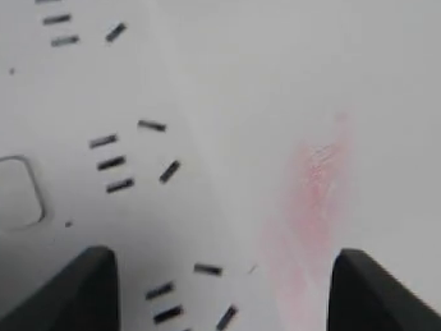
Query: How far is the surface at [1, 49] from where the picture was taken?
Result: 16.4 centimeters.
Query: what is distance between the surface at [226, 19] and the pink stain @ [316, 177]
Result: 6.5 centimeters.
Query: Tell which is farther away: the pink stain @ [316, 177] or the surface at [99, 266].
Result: The pink stain @ [316, 177].
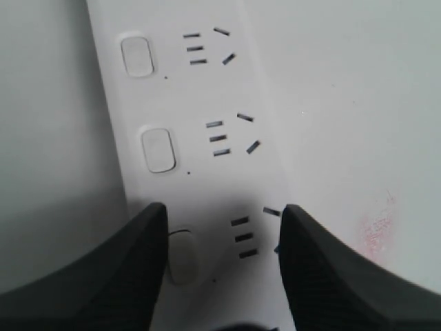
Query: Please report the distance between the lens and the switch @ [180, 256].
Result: 12.9 centimeters.
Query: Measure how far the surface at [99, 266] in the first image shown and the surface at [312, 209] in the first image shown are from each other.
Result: 12.8 centimeters.
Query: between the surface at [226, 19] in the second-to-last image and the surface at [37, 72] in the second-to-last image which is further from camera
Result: The surface at [226, 19] in the second-to-last image.
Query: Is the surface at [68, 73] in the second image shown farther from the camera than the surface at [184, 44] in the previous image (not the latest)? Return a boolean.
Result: False
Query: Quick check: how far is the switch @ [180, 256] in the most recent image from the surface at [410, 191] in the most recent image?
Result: 14.0 centimeters.
